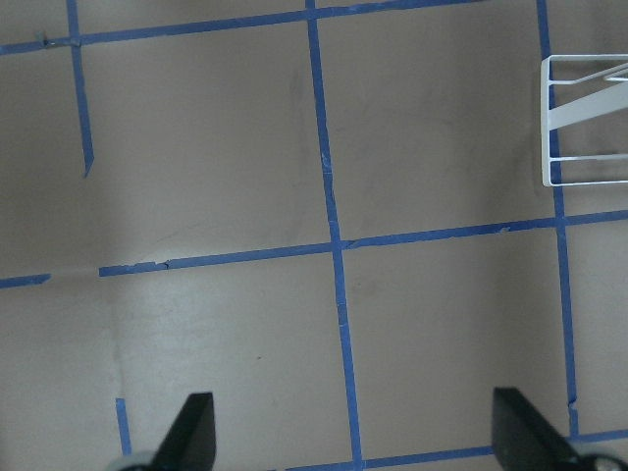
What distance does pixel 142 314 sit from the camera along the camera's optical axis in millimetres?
481

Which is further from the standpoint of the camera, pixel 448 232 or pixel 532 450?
pixel 448 232

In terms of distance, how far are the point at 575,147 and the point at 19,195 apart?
58.0cm

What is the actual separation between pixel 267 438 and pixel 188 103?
0.36 meters

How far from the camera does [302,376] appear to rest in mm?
485

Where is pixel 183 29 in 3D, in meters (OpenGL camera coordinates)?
(-0.136, 0.210, -0.465)

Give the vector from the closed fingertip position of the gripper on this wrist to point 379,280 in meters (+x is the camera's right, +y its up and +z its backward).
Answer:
(0.055, 0.011, -0.320)

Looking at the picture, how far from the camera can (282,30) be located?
465 mm

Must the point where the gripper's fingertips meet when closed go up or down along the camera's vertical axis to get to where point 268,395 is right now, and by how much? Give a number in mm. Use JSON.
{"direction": "down", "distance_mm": 113}

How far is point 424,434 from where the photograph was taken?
1.606ft

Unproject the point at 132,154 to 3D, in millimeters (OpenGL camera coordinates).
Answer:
(-189, 84, -471)

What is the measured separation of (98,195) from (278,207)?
0.19m

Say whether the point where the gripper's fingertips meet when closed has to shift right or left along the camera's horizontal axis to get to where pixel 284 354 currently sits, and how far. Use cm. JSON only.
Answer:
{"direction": "left", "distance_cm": 4.6}

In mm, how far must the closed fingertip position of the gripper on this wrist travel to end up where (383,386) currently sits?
347

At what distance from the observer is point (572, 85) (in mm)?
468

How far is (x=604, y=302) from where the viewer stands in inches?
19.02

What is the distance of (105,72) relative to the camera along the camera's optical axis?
46.7 cm

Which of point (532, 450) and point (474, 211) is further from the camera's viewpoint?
point (474, 211)

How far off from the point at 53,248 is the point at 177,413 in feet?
0.71

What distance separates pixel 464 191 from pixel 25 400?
51.6cm

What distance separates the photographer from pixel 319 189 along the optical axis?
1.557 feet

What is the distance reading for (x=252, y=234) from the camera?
47.7 cm

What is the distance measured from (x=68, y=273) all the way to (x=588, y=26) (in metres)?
0.60

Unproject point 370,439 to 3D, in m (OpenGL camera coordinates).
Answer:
(0.058, -0.218, -0.489)
